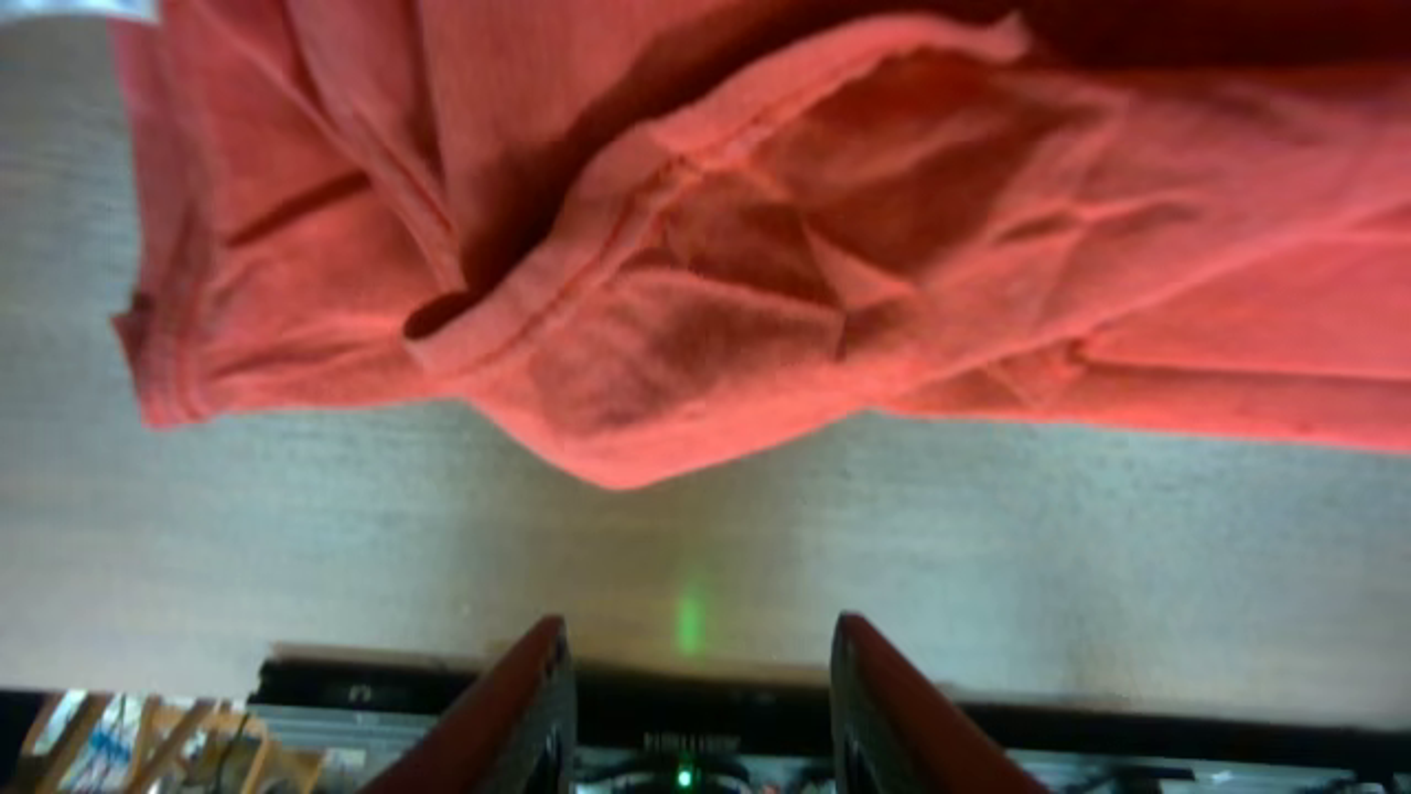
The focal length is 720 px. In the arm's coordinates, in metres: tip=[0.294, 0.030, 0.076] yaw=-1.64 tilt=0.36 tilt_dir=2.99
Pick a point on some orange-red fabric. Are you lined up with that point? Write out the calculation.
Orange-red fabric: at (688, 223)
Spot straight below the gripper: (712, 393)
Offset right in the picture ~ -0.005 m
Offset up in the picture ~ 0.026 m
Picture right, in the arm's axes = (cos(yaw), sin(yaw)) = (cos(-1.64), sin(-1.64)) = (-0.069, -0.998)
Picture up, in the arm's axes = (-sin(yaw), cos(yaw)) = (0.998, -0.069)
Move = offset right * picture right + offset up * picture up = -0.005 * (-0.069, -0.998) + 0.026 * (0.998, -0.069) = (0.026, 0.003) m
Target = tip + move = (0.294, 0.030) + (0.026, 0.003) = (0.320, 0.033) m
Distance to move = sqrt(0.026**2 + 0.003**2) = 0.026 m
Lined up (within 0.02 m)? 0.026 >= 0.02, so no
